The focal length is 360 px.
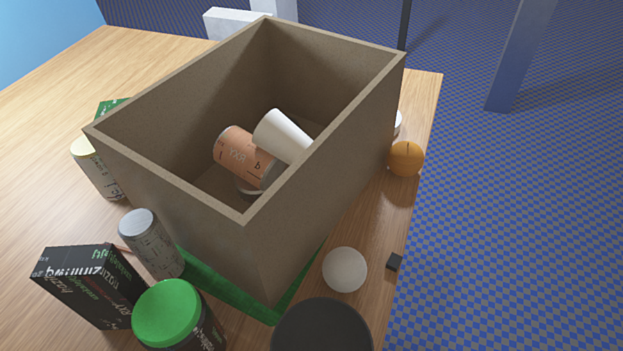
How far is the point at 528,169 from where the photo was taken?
189.2 centimetres

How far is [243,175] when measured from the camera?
61.4 cm

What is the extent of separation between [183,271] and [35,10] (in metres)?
0.940

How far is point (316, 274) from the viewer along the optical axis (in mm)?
576

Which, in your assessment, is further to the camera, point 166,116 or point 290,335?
point 166,116

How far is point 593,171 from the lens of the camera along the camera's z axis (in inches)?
73.26

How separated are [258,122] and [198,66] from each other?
0.226m

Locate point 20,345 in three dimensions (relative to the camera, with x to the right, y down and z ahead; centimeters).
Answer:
(-42.0, 24.5, 52.5)

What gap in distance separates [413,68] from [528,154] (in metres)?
1.000

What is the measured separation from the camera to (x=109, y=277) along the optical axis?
0.424 metres

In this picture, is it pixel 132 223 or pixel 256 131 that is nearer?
pixel 132 223

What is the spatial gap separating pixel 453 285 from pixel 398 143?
1.047 m

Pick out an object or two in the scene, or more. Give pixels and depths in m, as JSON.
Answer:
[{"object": "jar", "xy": [176, 320], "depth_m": 0.399}, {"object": "block", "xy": [393, 262], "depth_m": 0.569}, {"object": "can", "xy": [247, 158], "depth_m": 0.600}]

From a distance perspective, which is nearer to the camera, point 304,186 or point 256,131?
point 304,186

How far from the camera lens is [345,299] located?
1.791ft

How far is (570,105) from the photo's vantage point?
7.286 feet

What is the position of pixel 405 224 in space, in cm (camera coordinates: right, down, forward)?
(16.2, 8.5, 63.0)

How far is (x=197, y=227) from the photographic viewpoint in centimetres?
47.9
